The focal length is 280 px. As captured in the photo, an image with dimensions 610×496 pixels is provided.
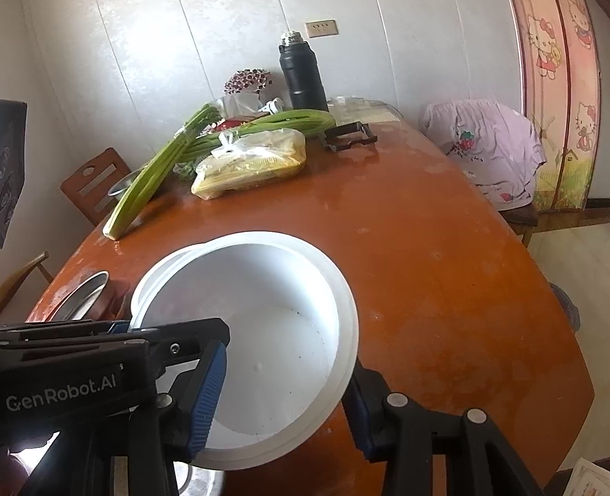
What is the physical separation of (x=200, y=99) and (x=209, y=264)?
1221 millimetres

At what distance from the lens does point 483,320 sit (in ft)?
0.65

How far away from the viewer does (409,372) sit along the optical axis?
0.597ft

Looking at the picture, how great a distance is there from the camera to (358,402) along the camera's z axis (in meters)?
0.08

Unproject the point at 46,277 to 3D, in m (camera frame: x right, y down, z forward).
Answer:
(-1.050, 0.088, 0.770)

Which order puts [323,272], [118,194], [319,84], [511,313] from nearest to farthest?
[323,272] < [511,313] < [118,194] < [319,84]

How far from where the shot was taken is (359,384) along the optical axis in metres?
0.08

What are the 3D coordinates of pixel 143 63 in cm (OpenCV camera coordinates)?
(-70.7, -88.2, 91.3)

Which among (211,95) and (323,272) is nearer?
(323,272)

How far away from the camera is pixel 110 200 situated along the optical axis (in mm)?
1113

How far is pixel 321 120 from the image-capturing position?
0.64 metres

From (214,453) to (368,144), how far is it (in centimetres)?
59.5

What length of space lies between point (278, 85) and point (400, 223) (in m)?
1.01

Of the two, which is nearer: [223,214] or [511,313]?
[511,313]

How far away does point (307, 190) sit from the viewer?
439mm

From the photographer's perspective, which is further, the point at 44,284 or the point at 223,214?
the point at 44,284

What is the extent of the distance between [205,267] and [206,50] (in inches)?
48.22

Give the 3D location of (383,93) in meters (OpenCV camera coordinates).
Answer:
(0.353, -0.685, 1.061)

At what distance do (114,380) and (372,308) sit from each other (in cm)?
21.4

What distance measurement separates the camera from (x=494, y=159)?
98.6cm

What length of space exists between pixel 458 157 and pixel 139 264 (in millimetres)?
1253

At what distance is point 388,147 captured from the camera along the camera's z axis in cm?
53.2

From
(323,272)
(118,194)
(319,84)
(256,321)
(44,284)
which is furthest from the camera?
(44,284)
